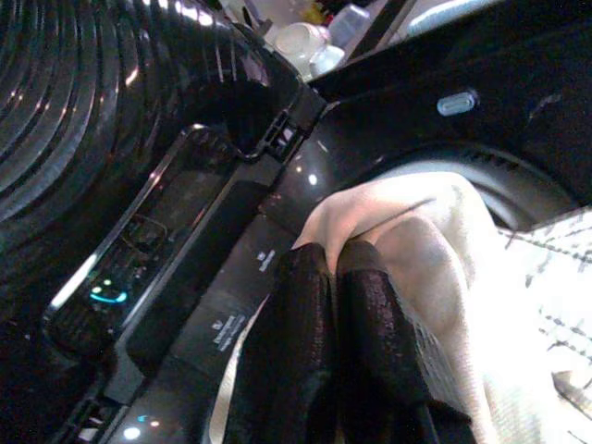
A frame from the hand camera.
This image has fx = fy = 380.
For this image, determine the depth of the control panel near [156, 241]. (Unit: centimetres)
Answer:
39.3 centimetres
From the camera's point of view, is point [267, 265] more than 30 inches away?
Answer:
nope
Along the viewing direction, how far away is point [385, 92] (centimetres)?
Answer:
41.1 centimetres
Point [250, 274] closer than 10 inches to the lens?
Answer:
nope
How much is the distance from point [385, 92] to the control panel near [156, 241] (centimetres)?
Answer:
29.4 centimetres
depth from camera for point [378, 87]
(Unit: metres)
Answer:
0.416 metres
